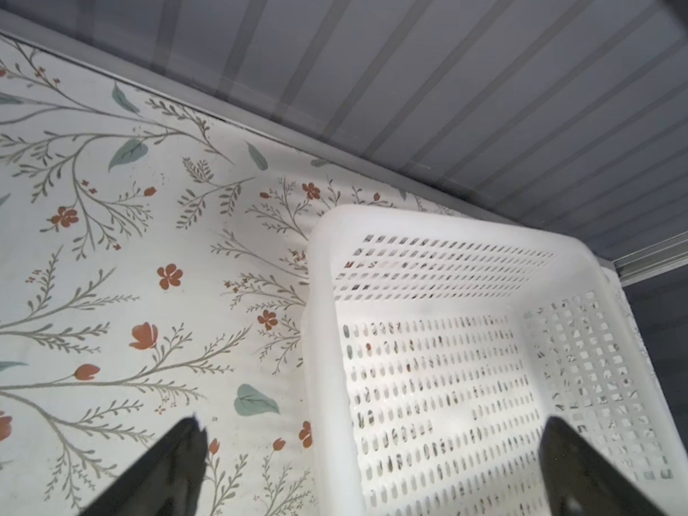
the white perforated plastic basket at (469, 333) left/right of gripper: Right.
end effector to the white perforated plastic basket at (469, 333) axial: 24.1 centimeters.
